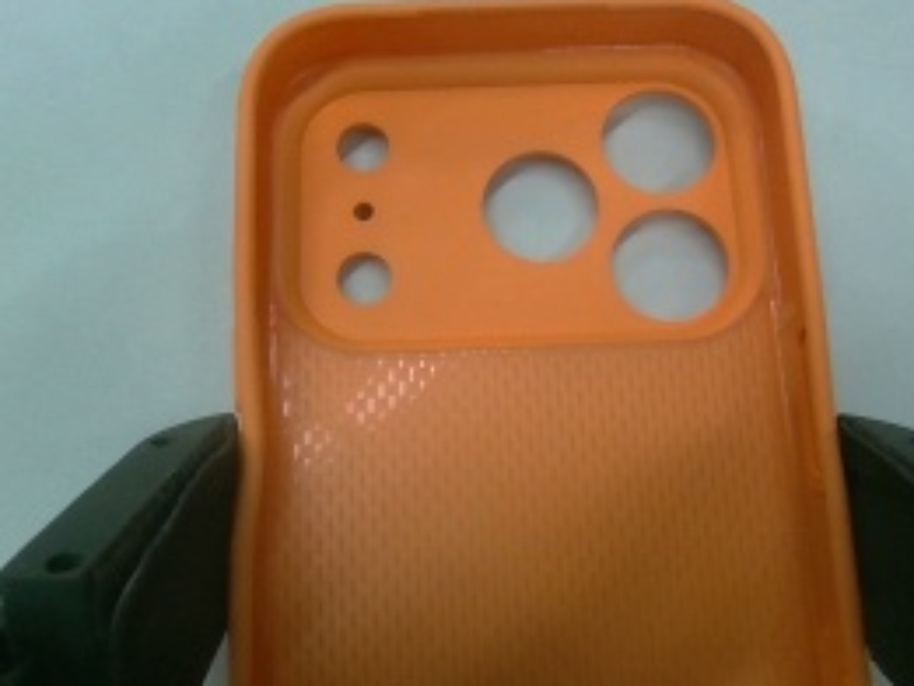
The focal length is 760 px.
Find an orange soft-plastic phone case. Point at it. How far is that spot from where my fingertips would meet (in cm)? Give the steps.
Where the fingertips would meet: at (524, 464), depth ≈ 11.4 cm
Orange soft-plastic phone case: at (548, 631), depth ≈ 8.8 cm
Ahead = object depth - fingertip depth = 8.8 - 11.4 = -2.6 cm
Right of the fingertips ≈ 0.1 cm
Down from the fingertips ≈ 1.8 cm
Distance = √(ahead² + right² + down²) = √((-2.6)² + 0.1² + 1.8²) = 3.2 cm
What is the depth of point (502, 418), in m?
0.09
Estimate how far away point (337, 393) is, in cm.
9.3
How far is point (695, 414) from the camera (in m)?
0.09
